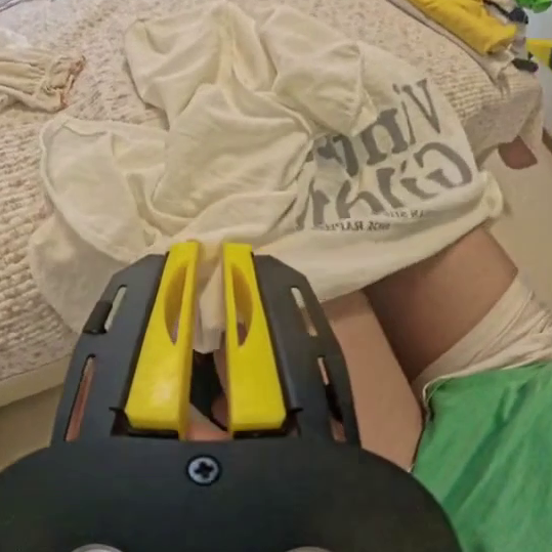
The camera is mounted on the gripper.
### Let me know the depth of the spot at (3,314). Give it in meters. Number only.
0.206

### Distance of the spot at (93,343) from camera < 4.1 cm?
no

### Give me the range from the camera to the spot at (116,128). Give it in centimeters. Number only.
24.1

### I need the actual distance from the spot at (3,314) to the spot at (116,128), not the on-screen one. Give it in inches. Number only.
9.1

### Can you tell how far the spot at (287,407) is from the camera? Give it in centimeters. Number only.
6.9

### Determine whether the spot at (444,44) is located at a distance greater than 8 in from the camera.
yes

